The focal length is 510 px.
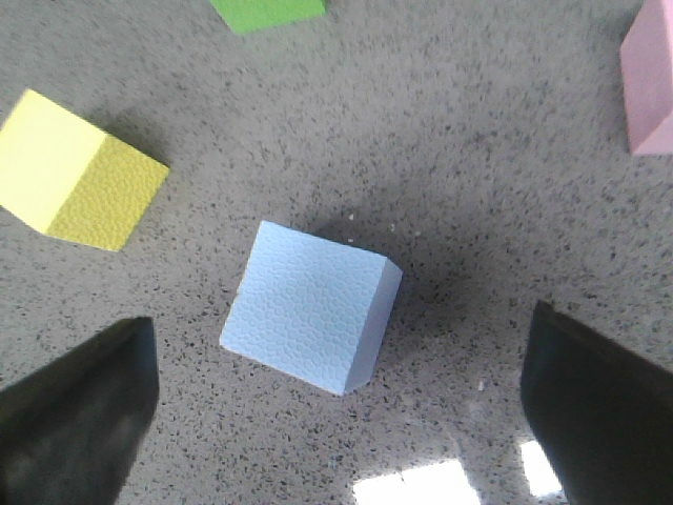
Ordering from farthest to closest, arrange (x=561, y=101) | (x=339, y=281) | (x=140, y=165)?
(x=140, y=165) > (x=561, y=101) > (x=339, y=281)

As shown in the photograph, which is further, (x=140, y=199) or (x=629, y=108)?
(x=140, y=199)

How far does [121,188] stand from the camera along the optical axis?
11.35 inches

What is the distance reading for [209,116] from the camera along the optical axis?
1.047ft

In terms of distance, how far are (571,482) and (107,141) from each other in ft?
0.823

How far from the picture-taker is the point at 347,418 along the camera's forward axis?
0.264 metres

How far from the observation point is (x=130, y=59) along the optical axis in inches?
13.45

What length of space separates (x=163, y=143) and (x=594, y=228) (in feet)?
0.819

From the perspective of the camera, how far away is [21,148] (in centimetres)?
27.1

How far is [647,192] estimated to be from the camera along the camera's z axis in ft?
0.827

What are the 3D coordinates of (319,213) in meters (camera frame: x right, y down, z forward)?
(-0.010, -0.009, 0.290)

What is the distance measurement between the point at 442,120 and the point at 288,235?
4.55 inches

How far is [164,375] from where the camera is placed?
29.2cm

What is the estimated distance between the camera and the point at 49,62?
0.357m

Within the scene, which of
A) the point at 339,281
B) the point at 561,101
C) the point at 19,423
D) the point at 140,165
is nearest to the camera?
the point at 19,423

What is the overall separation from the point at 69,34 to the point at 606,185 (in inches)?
13.87

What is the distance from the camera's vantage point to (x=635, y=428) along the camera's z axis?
0.070 meters

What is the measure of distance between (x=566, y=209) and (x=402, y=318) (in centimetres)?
9.8

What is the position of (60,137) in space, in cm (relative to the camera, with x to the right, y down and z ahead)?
(-14.2, -4.7, 26.7)

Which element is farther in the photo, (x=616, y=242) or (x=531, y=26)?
(x=531, y=26)

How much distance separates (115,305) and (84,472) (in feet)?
0.827

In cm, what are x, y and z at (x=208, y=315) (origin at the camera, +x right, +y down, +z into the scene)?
(-7.3, 4.9, 29.3)
